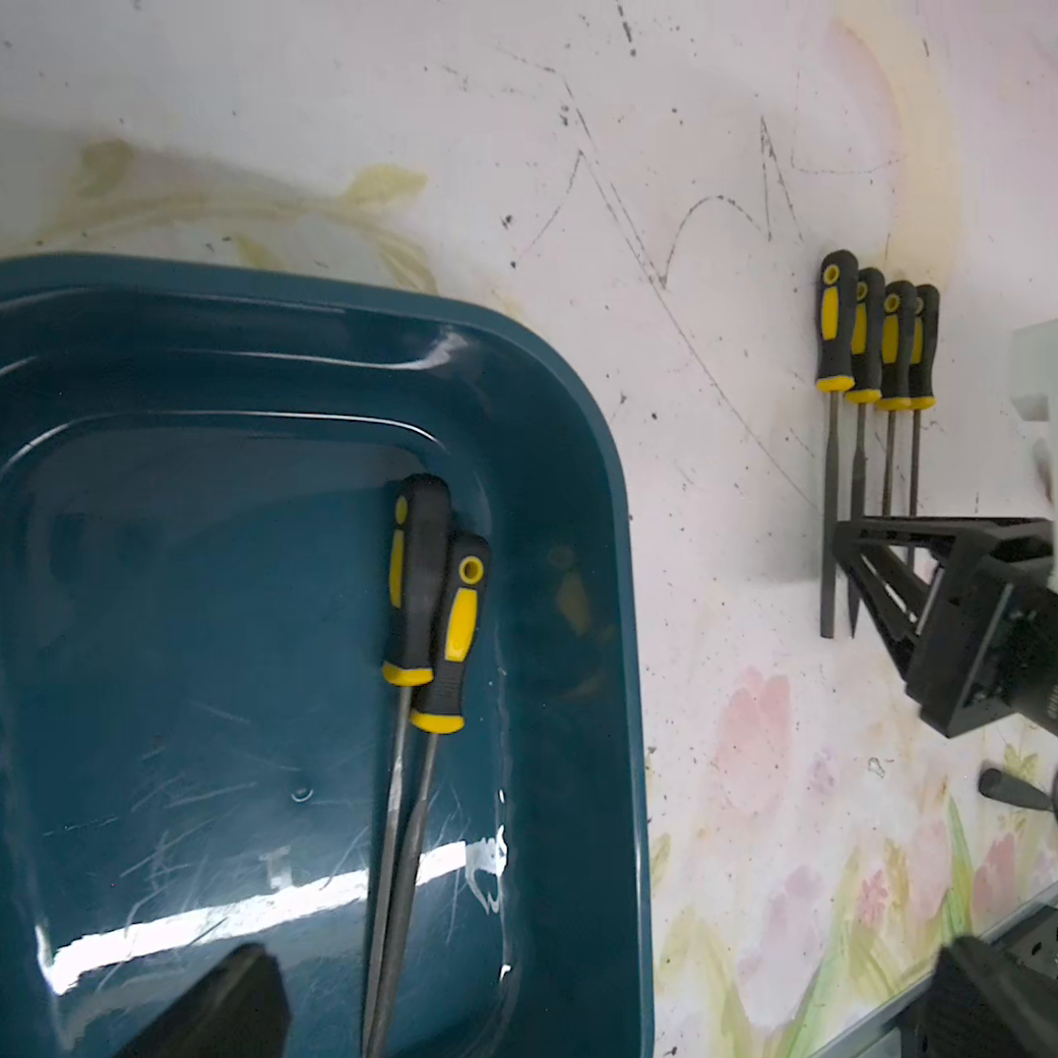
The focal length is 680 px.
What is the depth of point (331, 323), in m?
0.160
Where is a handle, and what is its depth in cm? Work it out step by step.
Position in the image: (435, 700)
Opposite edges: (434, 732), (467, 534)
Size in pixels = √((467 − 434)² + (732 − 534)²) = 201 px
Physical size ≈ 6.1 cm
Distance from the camera = focal length × physical size / size in pixels = 680 × 6.1 / 201 = 20.6 cm
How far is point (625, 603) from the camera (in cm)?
19.9
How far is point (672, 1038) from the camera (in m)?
0.309
